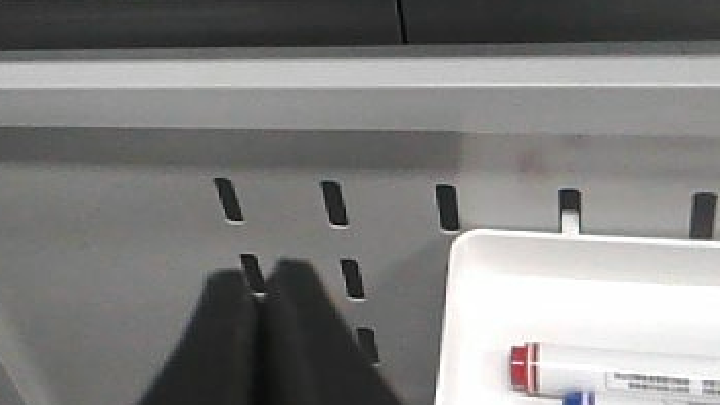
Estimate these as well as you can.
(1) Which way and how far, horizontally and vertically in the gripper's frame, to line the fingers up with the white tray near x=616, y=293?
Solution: right: 11.7 centimetres and down: 11.7 centimetres
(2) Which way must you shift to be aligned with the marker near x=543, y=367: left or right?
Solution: right
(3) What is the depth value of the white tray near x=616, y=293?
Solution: 33.5 centimetres
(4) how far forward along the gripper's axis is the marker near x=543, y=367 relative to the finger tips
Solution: 16.5 centimetres
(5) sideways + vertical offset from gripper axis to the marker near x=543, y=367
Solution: right: 8.8 centimetres and down: 12.9 centimetres
